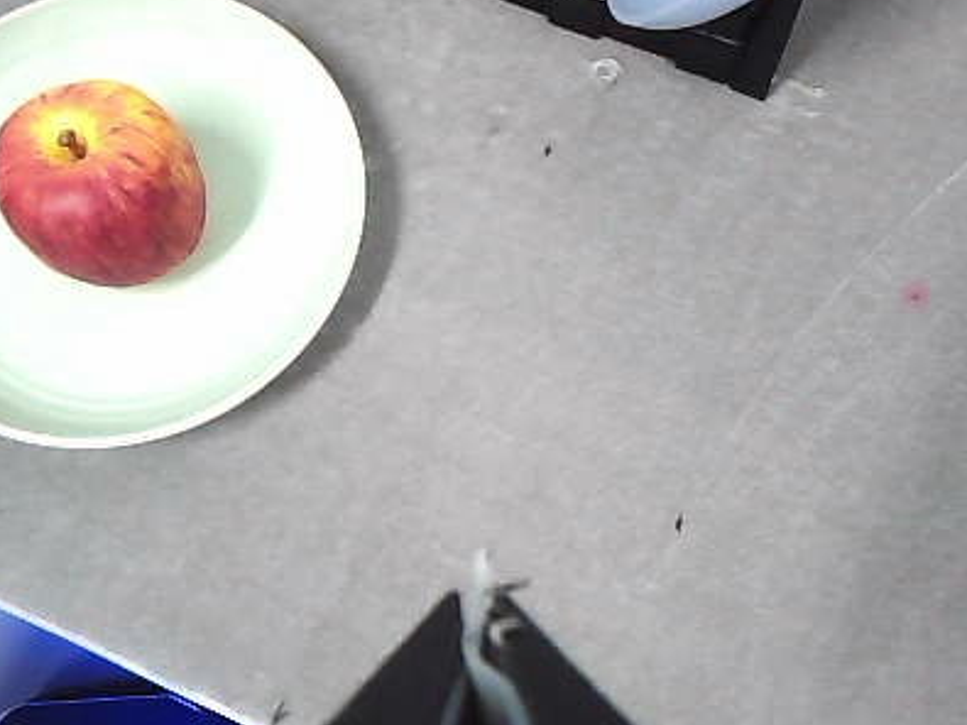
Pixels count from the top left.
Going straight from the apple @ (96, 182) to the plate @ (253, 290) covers 76 mm.
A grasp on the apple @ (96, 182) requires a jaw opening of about 70 mm.
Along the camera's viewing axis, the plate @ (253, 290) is 438 mm out.
